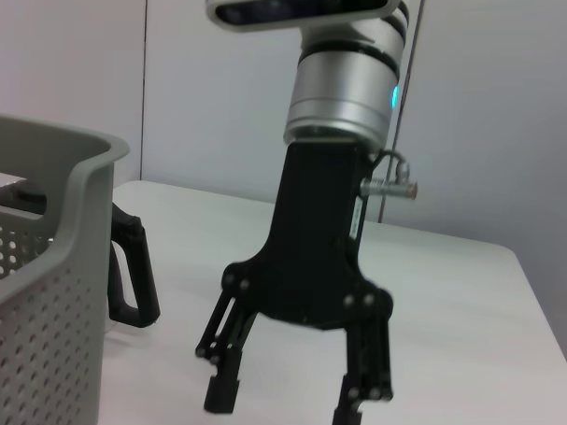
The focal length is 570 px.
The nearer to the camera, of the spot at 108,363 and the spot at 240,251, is the spot at 108,363.
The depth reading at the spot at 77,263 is 28.9 centimeters.
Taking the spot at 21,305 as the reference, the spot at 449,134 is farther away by 56.7 centimeters.
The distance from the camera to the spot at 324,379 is 46.0 centimeters.
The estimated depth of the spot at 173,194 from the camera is 84.8 centimeters.
